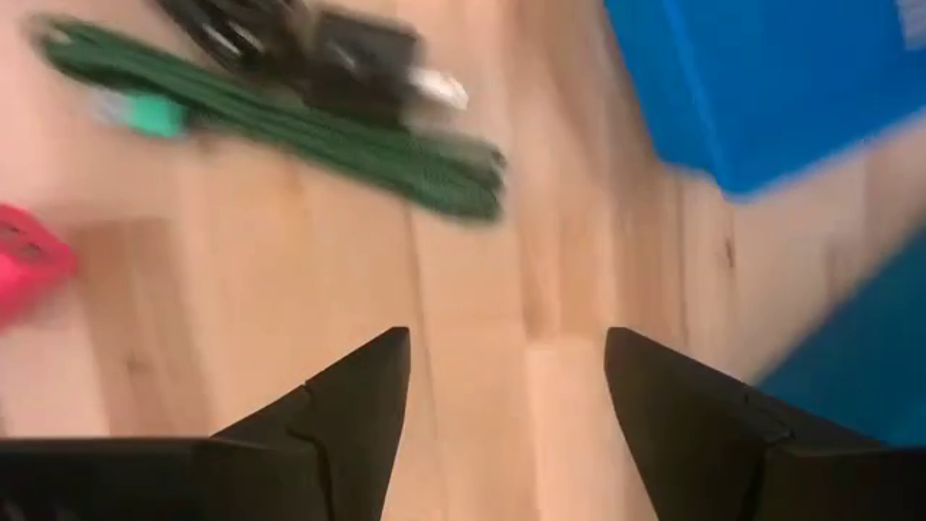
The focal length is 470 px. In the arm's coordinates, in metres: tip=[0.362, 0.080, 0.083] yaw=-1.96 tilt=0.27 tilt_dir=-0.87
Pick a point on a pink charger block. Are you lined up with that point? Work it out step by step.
Pink charger block: pixel (36, 258)
Spot straight below the gripper: (460, 279)
Offset right in the image ≈ -0.151 m
Offset up in the image ≈ 0.013 m
Image right, in the arm's axes = (cos(yaw), sin(yaw)) = (cos(-1.96), sin(-1.96)) = (-0.379, -0.925)
Image up, in the arm's axes = (-sin(yaw), cos(yaw)) = (0.925, -0.379)
Move = offset right × image right + offset up × image up = -0.151 × (-0.379, -0.925) + 0.013 × (0.925, -0.379) = (0.069, 0.135) m
New position = tip + move = (0.362, 0.080) + (0.069, 0.135) = (0.431, 0.215) m
Length of the move = √(0.069² + 0.135²) = 0.152 m
Lined up (within 0.02 m)? 0.152 ≥ 0.02, so no
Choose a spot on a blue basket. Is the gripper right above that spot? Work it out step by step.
Blue basket: pixel (776, 78)
Spot straight below the gripper: (460, 279)
Offset right in the image ≈ 0.144 m
Offset up in the image ≈ 0.089 m
Image right, in the arm's axes = (cos(yaw), sin(yaw)) = (cos(-1.96), sin(-1.96)) = (-0.379, -0.925)
Image up, in the arm's axes = (-sin(yaw), cos(yaw)) = (0.925, -0.379)
Move = offset right × image right + offset up × image up = 0.144 × (-0.379, -0.925) + 0.089 × (0.925, -0.379) = (0.028, -0.167) m
New position = tip + move = (0.362, 0.080) + (0.028, -0.167) = (0.390, -0.087) m
Length of the move = √(0.028² + (-0.167)²) = 0.169 m
Lined up (within 0.02 m)? 0.169 ≥ 0.02, so no
